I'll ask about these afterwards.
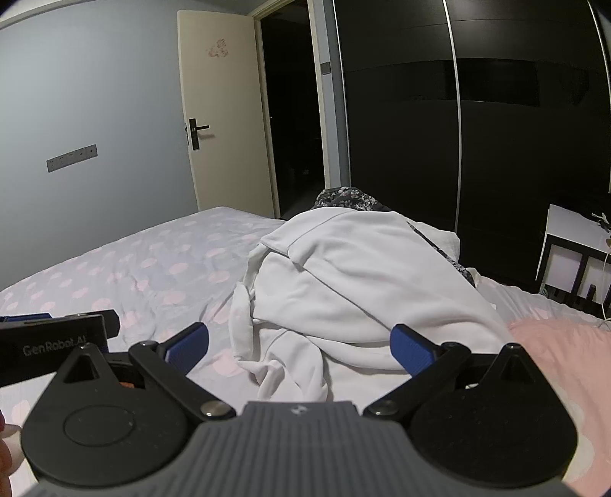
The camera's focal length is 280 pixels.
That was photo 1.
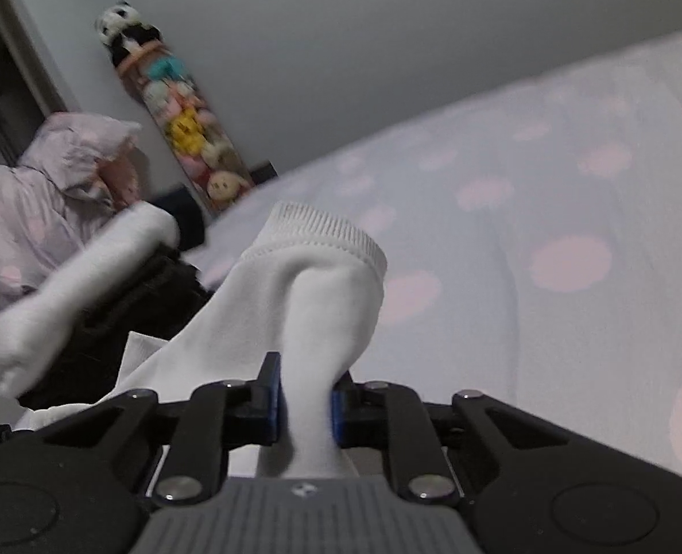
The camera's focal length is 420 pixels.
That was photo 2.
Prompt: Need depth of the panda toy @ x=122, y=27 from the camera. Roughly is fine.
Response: Roughly 61in

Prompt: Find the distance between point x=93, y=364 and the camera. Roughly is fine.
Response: Roughly 15in

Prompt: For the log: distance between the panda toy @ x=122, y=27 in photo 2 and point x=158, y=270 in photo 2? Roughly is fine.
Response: Roughly 69in

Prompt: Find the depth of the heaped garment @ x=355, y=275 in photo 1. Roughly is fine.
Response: Roughly 18in

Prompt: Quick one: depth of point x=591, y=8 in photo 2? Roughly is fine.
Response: Roughly 46in

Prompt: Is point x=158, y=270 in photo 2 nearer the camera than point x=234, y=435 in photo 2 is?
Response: Nope

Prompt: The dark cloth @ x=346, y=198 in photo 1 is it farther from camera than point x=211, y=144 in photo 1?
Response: Nope

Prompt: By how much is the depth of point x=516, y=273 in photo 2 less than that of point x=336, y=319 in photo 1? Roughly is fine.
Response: 4in

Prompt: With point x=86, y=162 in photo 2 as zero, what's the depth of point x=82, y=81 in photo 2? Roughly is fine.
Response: Roughly 9in

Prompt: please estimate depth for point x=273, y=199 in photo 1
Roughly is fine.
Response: Roughly 103in

